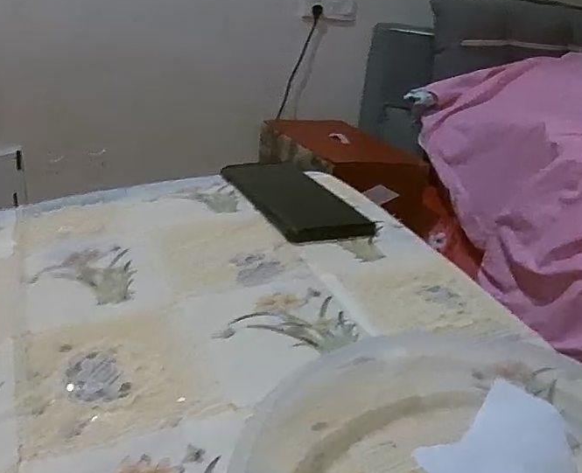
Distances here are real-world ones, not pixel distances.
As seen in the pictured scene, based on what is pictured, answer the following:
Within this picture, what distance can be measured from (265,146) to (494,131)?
2.404 ft

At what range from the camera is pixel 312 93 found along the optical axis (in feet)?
5.870

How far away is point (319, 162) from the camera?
1.363 metres

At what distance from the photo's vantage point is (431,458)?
0.224m

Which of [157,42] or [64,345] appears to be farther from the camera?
[157,42]

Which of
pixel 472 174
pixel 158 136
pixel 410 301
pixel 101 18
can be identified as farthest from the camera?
pixel 158 136

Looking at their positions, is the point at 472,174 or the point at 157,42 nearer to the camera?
the point at 472,174

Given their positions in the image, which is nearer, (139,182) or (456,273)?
(456,273)

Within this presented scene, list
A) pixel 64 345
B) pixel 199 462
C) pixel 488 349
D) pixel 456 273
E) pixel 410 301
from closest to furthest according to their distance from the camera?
1. pixel 199 462
2. pixel 64 345
3. pixel 488 349
4. pixel 410 301
5. pixel 456 273

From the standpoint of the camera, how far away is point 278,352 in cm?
29.2

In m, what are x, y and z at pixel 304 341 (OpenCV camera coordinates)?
(0.007, 0.059, 0.302)

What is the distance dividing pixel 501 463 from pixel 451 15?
1.612m

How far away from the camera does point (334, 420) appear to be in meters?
0.248

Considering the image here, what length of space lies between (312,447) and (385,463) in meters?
0.034

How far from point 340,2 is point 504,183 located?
0.900 metres

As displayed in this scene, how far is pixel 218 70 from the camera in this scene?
5.496 feet

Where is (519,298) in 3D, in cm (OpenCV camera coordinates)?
(47.4, 11.3, 105.7)

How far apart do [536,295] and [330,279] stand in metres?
0.802

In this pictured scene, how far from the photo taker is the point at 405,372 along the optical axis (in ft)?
0.935

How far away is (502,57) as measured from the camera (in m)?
1.595

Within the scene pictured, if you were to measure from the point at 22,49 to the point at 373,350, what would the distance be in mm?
1599

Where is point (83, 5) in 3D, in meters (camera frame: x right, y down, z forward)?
(-0.625, -0.743, 1.462)

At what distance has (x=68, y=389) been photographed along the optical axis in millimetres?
252
